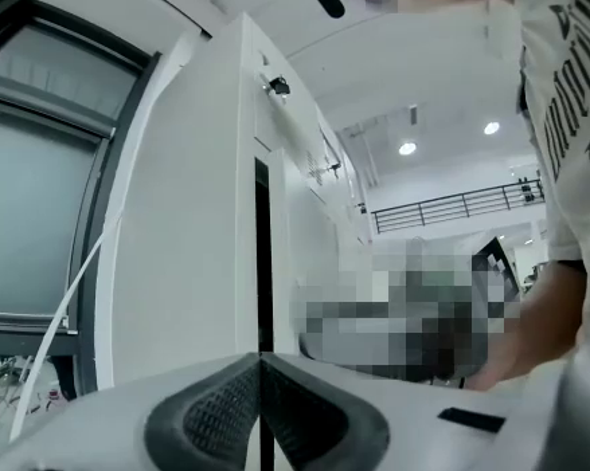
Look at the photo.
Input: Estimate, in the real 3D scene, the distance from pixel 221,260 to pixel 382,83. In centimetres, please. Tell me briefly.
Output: Approximately 197.3 cm.
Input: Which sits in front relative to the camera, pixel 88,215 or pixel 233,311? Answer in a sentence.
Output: Pretty sure it's pixel 233,311.
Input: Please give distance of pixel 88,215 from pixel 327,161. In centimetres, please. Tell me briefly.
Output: Close to 81.8 cm.
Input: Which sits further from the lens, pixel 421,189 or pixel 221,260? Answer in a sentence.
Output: Pixel 421,189 is the more distant one.
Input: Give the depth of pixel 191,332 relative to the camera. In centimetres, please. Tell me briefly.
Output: About 17.7 cm.
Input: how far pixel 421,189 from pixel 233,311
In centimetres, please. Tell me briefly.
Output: 750.0 cm or so.
